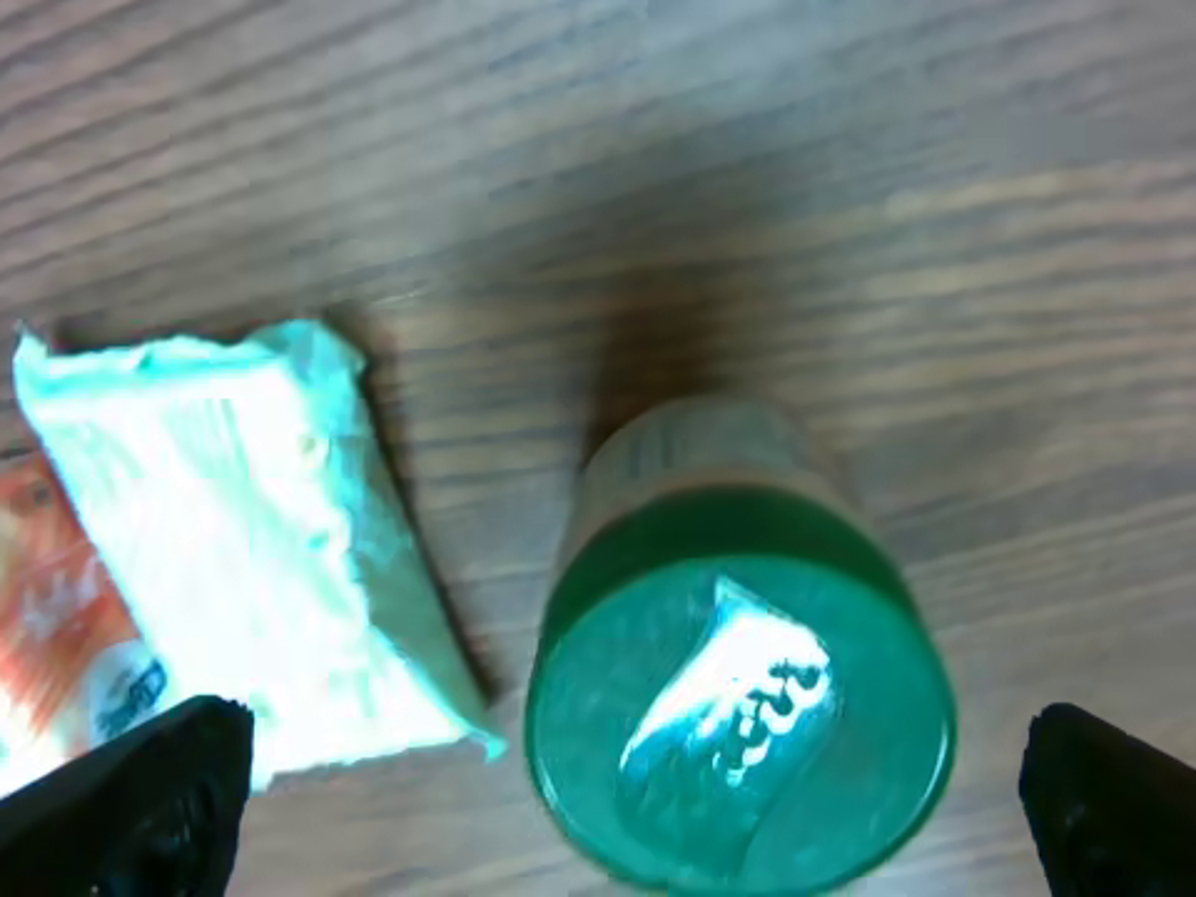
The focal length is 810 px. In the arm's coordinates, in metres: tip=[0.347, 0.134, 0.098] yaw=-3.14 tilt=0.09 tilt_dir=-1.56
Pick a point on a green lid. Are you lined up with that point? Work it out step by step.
Green lid: at (743, 721)
Where the gripper would land: (640, 652)
Gap right in the image ≈ 0.015 m
Gap up in the image ≈ -0.011 m
Image right, in the arm's axes = (cos(yaw), sin(yaw)) = (cos(-3.14), sin(-3.14)) = (-1.000, -0.002)
Image up, in the arm's axes = (-sin(yaw), cos(yaw)) = (0.002, -1.000)
Move = gap right · image right + gap up · image up = 0.015 · (-1.000, -0.002) + (-0.011) · (0.002, -1.000) = (-0.015, 0.011) m
Target = tip + move = (0.347, 0.134) + (-0.015, 0.011) = (0.332, 0.145) m
Distance to move = √((-0.015)² + 0.011²) = 0.019 m
Lined up (within 0.02 m)? 0.019 < 0.02, so yes
